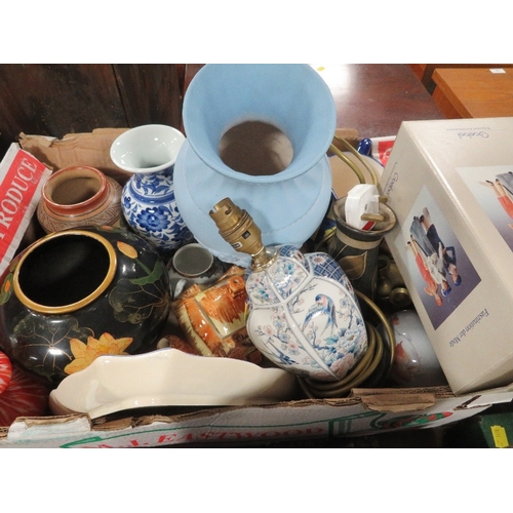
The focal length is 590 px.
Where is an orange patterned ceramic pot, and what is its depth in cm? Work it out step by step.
Pixel: (79, 199)
Edge pixels: (38, 205), (120, 194)
Size in pixels = sqrt((120 - 38)^2 + (205 - 194)^2) = 83 px
Actual size: about 10.9 cm
Depth = focal length * actual size / size in pixels = 590 * 10.9 / 83 = 77.5 cm
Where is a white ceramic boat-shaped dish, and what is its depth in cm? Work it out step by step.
Pixel: (168, 383)
Edge pixels: (51, 391), (293, 379)
Size in pixels = sqrt((293 - 51)^2 + (391 - 379)^2) = 242 px
Actual size: about 25.2 cm
Depth = focal length * actual size / size in pixels = 590 * 25.2 / 242 = 61.4 cm
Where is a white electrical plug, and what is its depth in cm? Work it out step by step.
Pixel: (362, 205)
Edge pixels: (357, 228), (366, 184)
Size in pixels = sqrt((366 - 357)^2 + (228 - 184)^2) = 45 px
Actual size: about 5.2 cm
Depth = focal length * actual size / size in pixels = 590 * 5.2 / 45 = 68.2 cm
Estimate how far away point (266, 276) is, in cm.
61.0
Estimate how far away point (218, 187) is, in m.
0.610
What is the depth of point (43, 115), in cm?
88.5
